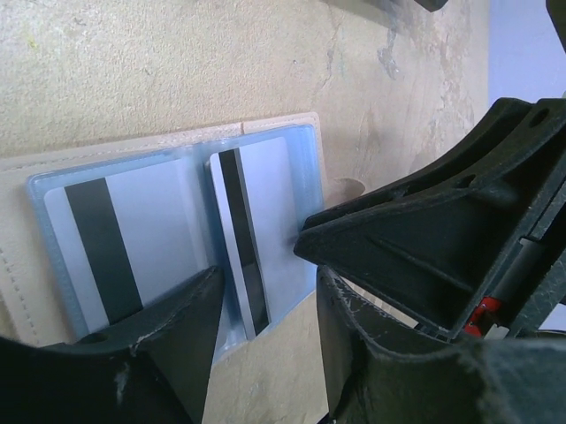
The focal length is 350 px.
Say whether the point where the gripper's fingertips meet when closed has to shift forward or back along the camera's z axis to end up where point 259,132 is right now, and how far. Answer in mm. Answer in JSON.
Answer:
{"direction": "forward", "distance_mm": 21}

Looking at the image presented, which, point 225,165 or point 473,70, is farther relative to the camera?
point 473,70

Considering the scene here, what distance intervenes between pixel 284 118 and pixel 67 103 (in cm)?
10.4

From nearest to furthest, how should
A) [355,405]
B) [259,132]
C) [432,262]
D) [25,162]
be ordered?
1. [355,405]
2. [25,162]
3. [432,262]
4. [259,132]

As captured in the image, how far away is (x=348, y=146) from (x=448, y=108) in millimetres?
221

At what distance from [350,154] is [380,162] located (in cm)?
4.5

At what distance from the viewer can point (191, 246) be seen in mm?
141

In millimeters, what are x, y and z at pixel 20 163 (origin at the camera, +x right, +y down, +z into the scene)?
(-78, -15, 100)

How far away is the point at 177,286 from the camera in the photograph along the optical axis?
0.14 metres

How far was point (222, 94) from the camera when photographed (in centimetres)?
15.4

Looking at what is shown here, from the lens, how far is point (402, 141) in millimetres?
299

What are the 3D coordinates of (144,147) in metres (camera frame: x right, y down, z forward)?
(-0.053, -0.025, 0.128)

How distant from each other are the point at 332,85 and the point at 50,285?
0.18 metres

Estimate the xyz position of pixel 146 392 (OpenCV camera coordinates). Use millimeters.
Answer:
(-27, 34, 66)

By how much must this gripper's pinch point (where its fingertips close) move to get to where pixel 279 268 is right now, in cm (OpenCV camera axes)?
(0.4, 0.3, 2.7)

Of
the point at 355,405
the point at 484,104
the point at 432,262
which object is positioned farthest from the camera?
the point at 484,104

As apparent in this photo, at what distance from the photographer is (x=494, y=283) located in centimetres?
14.1

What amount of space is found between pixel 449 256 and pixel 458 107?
33.8cm

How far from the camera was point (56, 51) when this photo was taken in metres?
0.10

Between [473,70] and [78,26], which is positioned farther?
[473,70]

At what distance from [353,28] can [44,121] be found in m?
0.20

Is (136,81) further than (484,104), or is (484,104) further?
(484,104)

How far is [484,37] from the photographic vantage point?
0.49 m

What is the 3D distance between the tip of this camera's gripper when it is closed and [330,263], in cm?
3.4

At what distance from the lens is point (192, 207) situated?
14.0 cm

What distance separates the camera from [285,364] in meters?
0.20

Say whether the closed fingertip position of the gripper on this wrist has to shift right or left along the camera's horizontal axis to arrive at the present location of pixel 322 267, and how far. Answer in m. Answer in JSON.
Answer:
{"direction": "right", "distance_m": 0.022}
